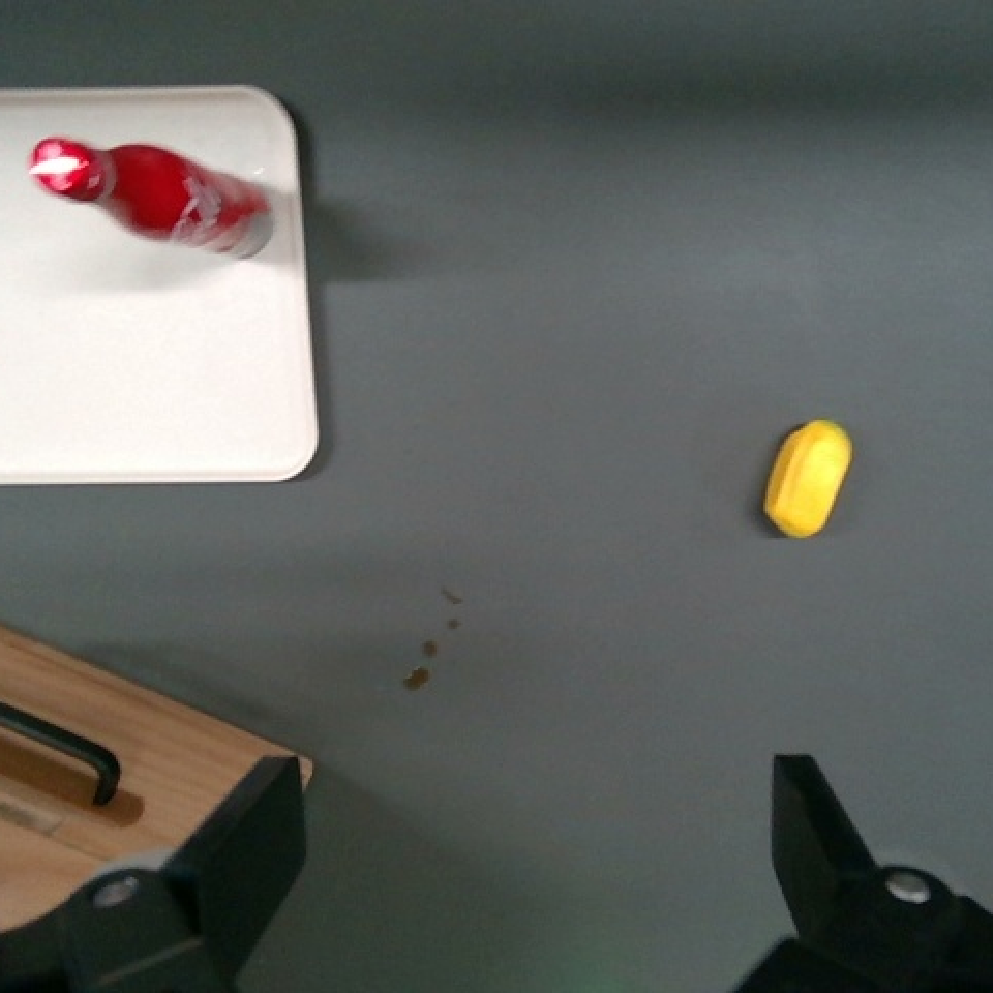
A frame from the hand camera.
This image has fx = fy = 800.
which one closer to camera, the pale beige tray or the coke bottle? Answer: coke bottle
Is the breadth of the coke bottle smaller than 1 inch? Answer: Nope
